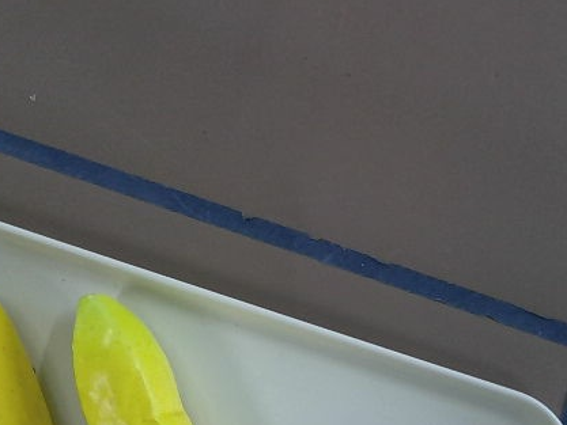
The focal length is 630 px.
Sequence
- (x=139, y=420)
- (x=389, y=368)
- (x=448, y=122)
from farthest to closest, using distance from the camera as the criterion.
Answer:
(x=448, y=122), (x=389, y=368), (x=139, y=420)

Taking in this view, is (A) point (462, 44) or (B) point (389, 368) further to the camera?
(A) point (462, 44)

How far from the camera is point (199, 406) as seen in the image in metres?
0.274

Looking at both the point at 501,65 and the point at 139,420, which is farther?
the point at 501,65

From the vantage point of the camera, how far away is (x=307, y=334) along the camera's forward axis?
0.271 metres

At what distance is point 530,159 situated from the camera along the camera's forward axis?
286 mm

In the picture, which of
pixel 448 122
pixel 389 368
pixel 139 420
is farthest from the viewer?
pixel 448 122

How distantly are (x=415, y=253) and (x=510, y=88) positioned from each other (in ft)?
0.293

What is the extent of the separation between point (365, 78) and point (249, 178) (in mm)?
71

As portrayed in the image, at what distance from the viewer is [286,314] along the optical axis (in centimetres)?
27.9

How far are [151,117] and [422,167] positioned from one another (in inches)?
4.92

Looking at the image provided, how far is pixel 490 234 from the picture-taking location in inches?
11.05

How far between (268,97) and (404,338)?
0.413 ft

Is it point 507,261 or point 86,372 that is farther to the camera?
point 507,261

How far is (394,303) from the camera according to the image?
0.277 m

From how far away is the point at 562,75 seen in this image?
0.291m

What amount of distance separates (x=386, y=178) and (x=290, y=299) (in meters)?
0.070

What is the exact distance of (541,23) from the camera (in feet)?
0.970

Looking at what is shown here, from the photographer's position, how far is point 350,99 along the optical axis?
11.54 inches

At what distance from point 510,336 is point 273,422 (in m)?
0.112

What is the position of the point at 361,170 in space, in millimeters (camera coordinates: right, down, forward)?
(35, -19, 288)

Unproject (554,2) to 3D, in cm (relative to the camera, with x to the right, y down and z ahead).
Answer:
(12.8, -10.0, 29.7)

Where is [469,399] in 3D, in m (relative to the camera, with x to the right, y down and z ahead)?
(0.081, 0.081, 0.265)
